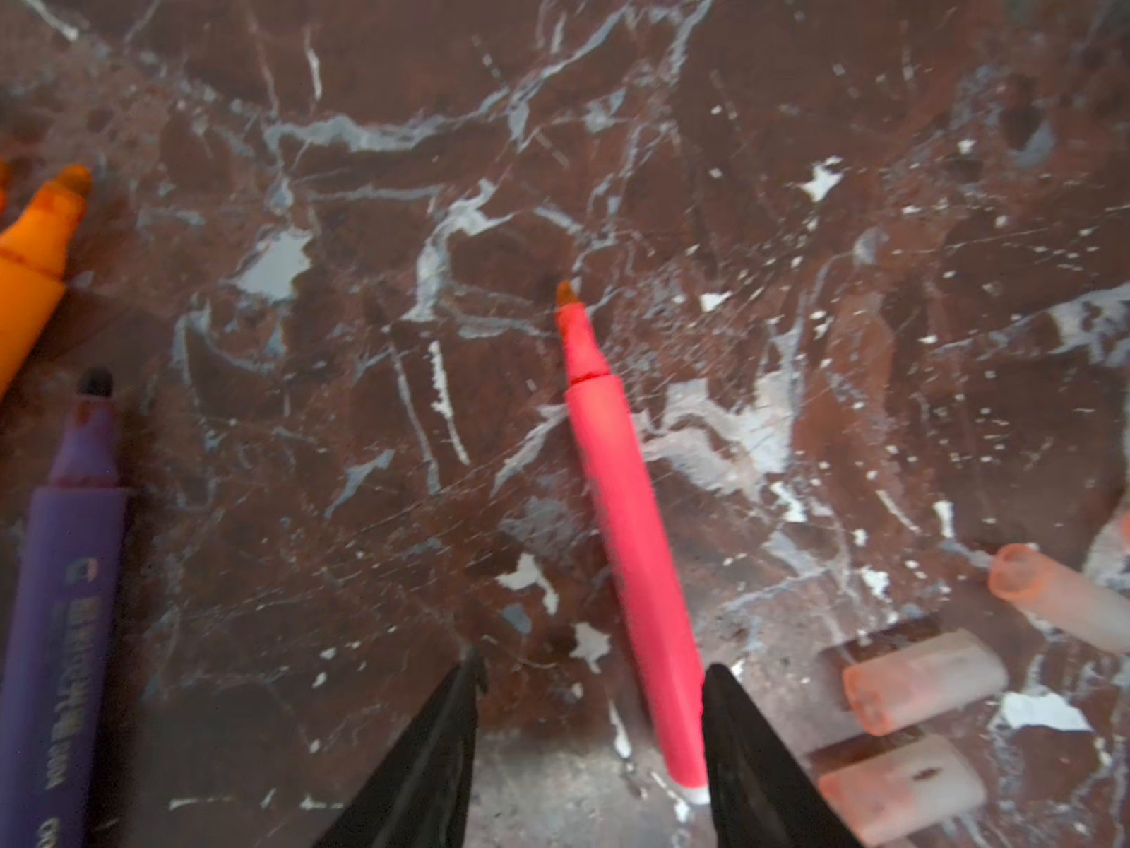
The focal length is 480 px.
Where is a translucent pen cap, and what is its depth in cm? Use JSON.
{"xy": [1032, 581], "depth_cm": 12.8}
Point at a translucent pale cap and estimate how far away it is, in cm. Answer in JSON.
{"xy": [938, 675], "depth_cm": 12.2}
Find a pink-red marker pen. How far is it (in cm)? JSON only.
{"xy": [599, 408], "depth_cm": 11.9}
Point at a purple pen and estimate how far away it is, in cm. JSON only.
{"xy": [76, 516], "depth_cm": 10.5}
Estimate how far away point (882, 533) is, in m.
0.14
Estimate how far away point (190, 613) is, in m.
0.12
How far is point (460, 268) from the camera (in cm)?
13.0
